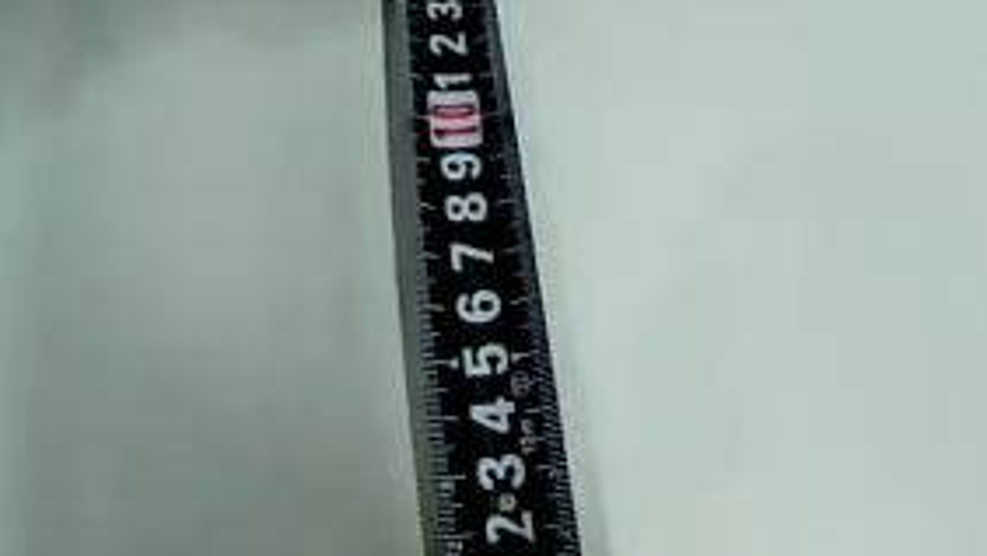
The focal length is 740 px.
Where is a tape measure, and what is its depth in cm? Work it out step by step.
Position in the image: (484, 393)
Endpoints: (399, 264), (532, 250)
Size in the image = √((532 - 399)² + (264 - 250)²) = 134 px
Actual size ≈ 2.5 cm
Distance from the camera = focal length · actual size / size in the image = 740 · 2.5 / 134 = 13.8 cm
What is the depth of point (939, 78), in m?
0.163
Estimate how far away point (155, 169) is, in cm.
16.0
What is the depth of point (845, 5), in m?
0.171
